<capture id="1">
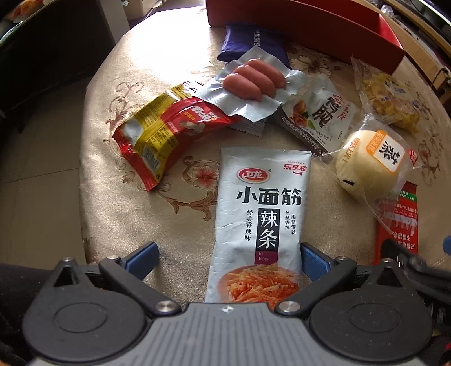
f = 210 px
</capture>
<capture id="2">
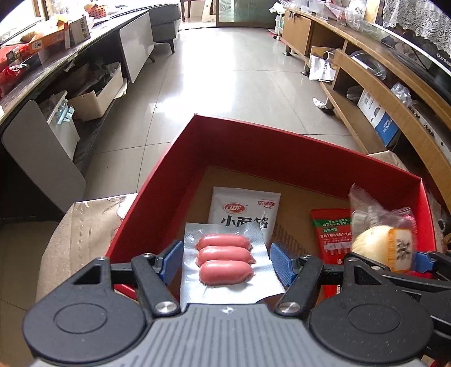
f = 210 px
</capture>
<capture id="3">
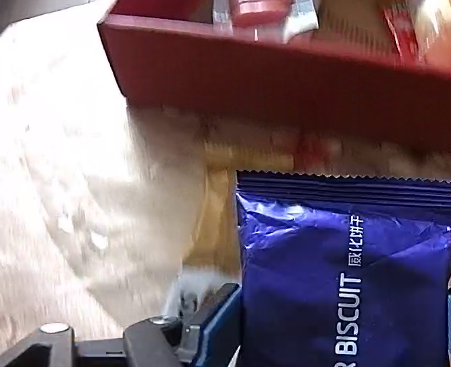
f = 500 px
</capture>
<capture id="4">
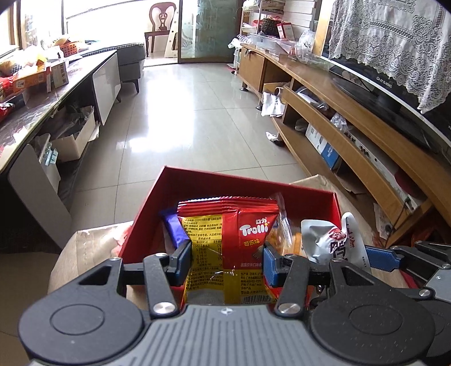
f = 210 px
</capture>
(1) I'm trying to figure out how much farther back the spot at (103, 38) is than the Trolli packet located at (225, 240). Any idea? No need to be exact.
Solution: 160 cm
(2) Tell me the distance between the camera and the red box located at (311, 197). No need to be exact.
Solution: 31 cm
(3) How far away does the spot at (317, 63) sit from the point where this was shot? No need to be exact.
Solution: 90 cm
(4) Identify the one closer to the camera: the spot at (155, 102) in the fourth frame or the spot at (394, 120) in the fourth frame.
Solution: the spot at (394, 120) in the fourth frame
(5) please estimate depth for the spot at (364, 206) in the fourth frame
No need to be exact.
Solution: 60 cm
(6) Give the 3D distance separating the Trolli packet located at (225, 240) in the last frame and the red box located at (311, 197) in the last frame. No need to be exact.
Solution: 22 cm
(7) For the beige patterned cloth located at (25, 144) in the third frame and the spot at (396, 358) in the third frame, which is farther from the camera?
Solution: the beige patterned cloth located at (25, 144) in the third frame
